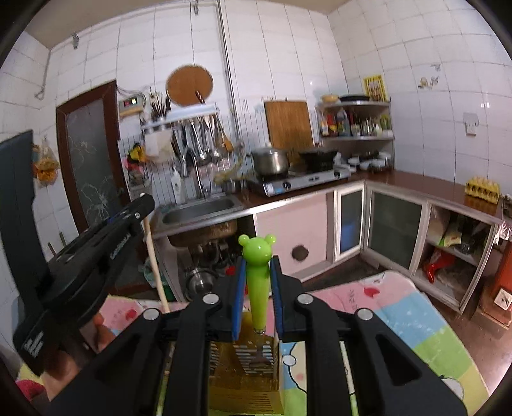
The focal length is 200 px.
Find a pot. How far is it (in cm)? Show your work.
Pixel: (271, 161)
Edges: (253, 164), (287, 157)
Size in the image = sqrt((287 - 253)**2 + (164 - 157)**2) = 35 px
Real size ~ 23.3 cm
Distance = focal length * real size / size in the image = 200 * 23.3 / 35 = 133.1 cm
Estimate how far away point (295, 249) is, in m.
1.337
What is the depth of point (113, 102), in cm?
105.8
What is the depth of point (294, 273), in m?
1.394
